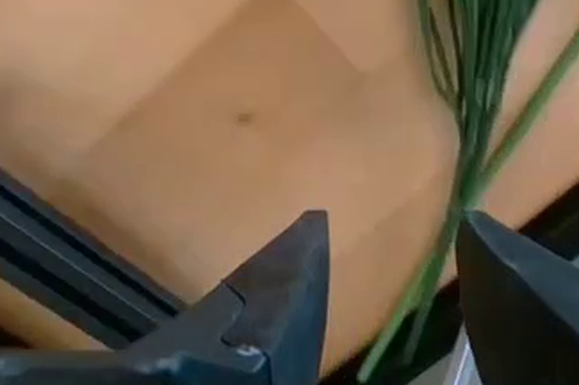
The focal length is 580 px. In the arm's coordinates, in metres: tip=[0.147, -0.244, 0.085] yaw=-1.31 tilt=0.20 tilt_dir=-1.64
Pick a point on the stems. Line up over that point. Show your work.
Stems: at (462, 75)
Where the gripper would land: (293, 67)
Gap right in the image ~ 0.062 m
Gap up in the image ~ -0.005 m
Image right, in the arm's axes = (cos(yaw), sin(yaw)) = (cos(-1.31), sin(-1.31)) = (0.258, -0.966)
Image up, in the arm's axes = (-sin(yaw), cos(yaw)) = (0.966, 0.258)
Move = gap right * image right + gap up * image up = 0.062 * (0.258, -0.966) + (-0.005) * (0.966, 0.258) = (0.011, -0.061) m
New position = tip + move = (0.147, -0.244) + (0.011, -0.061) = (0.158, -0.305) m
Length of the move = sqrt(0.011**2 + (-0.061)**2) = 0.062 m
Lined up to begin with (within 0.02 m)? 0.062 >= 0.02, so no
